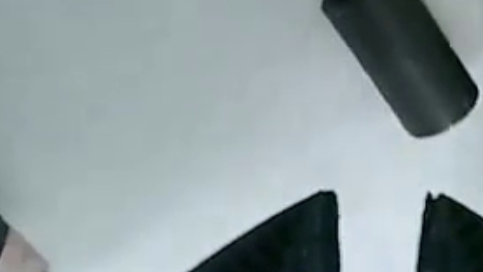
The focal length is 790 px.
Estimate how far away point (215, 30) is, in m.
0.168
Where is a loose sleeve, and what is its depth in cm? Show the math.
Pixel: (401, 46)
Edges: (367, 73), (437, 24)
Span in pixels = √((437 − 367)² + (73 − 24)²) = 85 px
Physical span ≈ 1.8 cm
Distance = focal length × physical span / span in pixels = 790 × 1.8 / 85 = 16.7 cm
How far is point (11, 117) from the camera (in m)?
0.158
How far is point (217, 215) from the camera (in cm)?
18.1
